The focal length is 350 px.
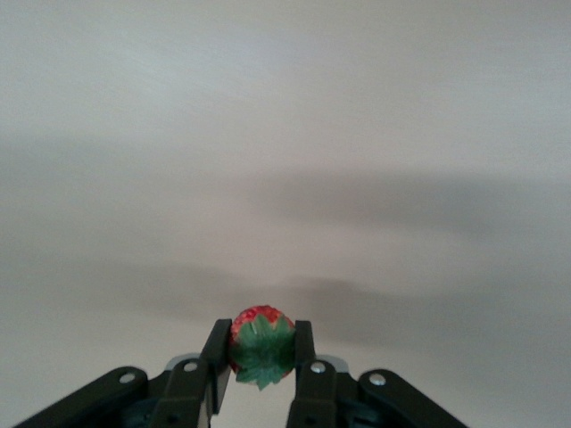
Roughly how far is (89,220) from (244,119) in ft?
0.380

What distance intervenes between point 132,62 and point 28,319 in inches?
7.30

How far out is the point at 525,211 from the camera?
0.198 m

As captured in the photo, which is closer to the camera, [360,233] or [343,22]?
[343,22]

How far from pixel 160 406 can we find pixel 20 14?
0.216 meters

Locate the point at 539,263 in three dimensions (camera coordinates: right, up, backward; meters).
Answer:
(0.151, -0.029, -0.205)

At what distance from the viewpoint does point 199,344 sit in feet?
0.756

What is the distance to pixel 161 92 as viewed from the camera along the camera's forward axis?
19.2 cm

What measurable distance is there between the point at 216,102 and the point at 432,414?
17.2 cm

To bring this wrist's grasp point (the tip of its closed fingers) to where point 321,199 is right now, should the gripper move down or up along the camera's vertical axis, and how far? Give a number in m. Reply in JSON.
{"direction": "up", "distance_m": 0.069}

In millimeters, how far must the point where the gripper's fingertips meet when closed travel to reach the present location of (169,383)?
61

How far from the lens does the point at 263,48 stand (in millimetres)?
184

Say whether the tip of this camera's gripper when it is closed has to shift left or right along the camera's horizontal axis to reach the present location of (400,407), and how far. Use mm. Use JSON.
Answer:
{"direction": "right", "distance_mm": 43}

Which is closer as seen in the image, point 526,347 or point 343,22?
point 343,22

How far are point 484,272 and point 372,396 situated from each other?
14.3cm

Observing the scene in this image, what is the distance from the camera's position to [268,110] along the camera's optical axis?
7.52 inches

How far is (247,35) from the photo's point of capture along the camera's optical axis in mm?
182

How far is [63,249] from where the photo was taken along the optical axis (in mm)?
219

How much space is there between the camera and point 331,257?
0.692 ft

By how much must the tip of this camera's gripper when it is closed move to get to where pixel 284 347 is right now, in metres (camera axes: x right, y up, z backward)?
(0.009, 0.007, 0.026)

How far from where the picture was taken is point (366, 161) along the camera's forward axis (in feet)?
0.641

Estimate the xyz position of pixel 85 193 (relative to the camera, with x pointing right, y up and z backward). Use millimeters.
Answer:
(-124, 14, -209)

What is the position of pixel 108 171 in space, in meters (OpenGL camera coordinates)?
(-0.107, 0.026, -0.205)

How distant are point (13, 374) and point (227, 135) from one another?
0.232 m

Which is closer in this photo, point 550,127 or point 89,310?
point 550,127
